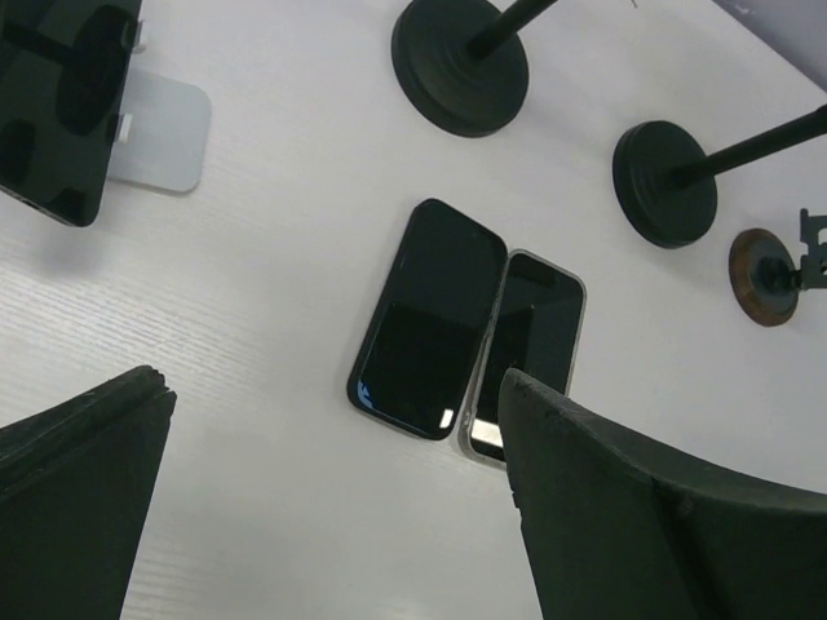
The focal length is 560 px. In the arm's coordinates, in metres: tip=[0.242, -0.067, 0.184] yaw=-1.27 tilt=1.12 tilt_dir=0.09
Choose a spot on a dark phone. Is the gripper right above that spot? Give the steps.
Dark phone: at (49, 71)
Where the gripper would land: (219, 402)
Gap right in the image ~ -0.088 m
Gap up in the image ~ 0.122 m
Image right, in the arm's axes = (cos(yaw), sin(yaw)) = (cos(-1.27), sin(-1.27)) = (0.296, -0.955)
Image up, in the arm's axes = (-sin(yaw), cos(yaw)) = (0.955, 0.296)
Move = gap right * image right + gap up * image up = -0.088 * (0.296, -0.955) + 0.122 * (0.955, 0.296) = (0.090, 0.120) m
Target = tip + move = (0.242, -0.067) + (0.090, 0.120) = (0.332, 0.053) m
Distance to move = sqrt(0.090**2 + 0.120**2) = 0.150 m
Lined up (within 0.02 m)? 0.150 >= 0.02, so no
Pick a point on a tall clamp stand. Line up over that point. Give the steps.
Tall clamp stand: at (456, 48)
Where the gripper would land: (219, 402)
Gap right in the image ~ 0.149 m
Gap up in the image ~ 0.248 m
Image right, in the arm's axes = (cos(yaw), sin(yaw)) = (cos(-1.27), sin(-1.27)) = (0.296, -0.955)
Image up, in the arm's axes = (-sin(yaw), cos(yaw)) = (0.955, 0.296)
Move = gap right * image right + gap up * image up = 0.149 * (0.296, -0.955) + 0.248 * (0.955, 0.296) = (0.281, -0.069) m
Target = tip + move = (0.242, -0.067) + (0.281, -0.069) = (0.523, -0.136) m
Distance to move = sqrt(0.281**2 + (-0.069)**2) = 0.289 m
Lined up before moving (within 0.02 m)? 0.289 >= 0.02, so no
